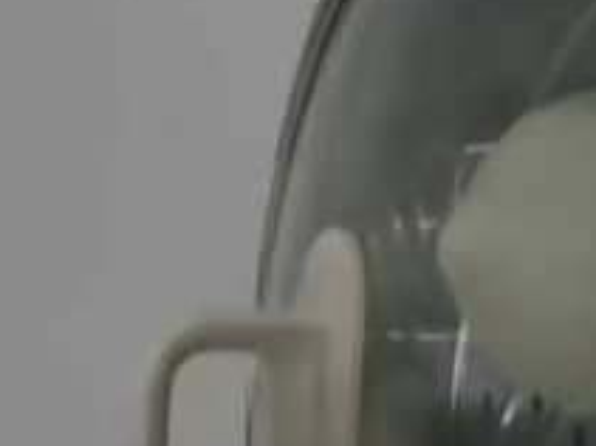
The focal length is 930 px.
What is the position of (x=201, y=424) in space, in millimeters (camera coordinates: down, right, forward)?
(109, -52, 501)

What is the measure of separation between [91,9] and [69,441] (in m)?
0.23

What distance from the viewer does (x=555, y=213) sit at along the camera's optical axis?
0.708 ft

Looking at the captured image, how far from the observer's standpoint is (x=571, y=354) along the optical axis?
0.22m

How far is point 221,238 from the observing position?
20.08 inches

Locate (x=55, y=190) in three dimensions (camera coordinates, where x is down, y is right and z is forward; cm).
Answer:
(-1.8, -13.0, 49.1)

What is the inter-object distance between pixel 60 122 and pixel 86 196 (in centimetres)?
4.1

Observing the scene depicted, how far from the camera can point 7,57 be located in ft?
1.59

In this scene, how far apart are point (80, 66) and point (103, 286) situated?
0.12m

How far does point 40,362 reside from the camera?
48.7cm

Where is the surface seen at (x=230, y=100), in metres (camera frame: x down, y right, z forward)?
(-0.065, -0.038, 0.512)

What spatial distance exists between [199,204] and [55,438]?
15.0cm

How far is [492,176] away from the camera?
0.23m

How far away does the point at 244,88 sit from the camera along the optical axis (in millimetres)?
514

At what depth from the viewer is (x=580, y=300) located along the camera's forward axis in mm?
213

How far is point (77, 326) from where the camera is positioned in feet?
1.61
